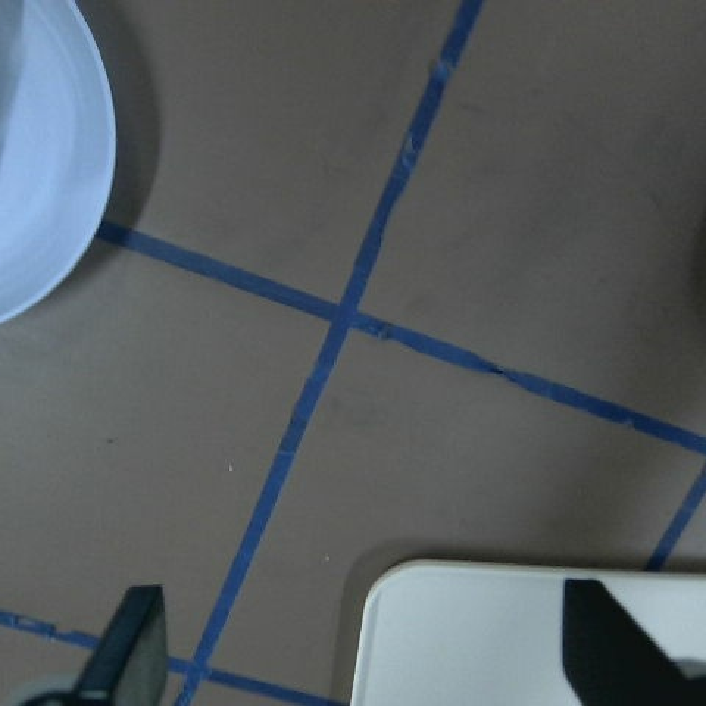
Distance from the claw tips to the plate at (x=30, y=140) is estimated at 26.9 centimeters.
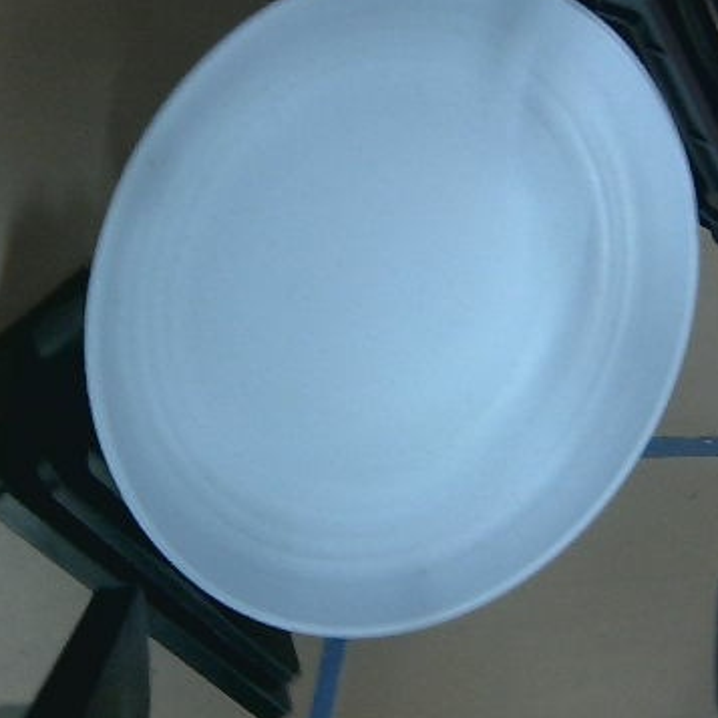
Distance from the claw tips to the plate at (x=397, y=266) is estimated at 15.0 centimeters.
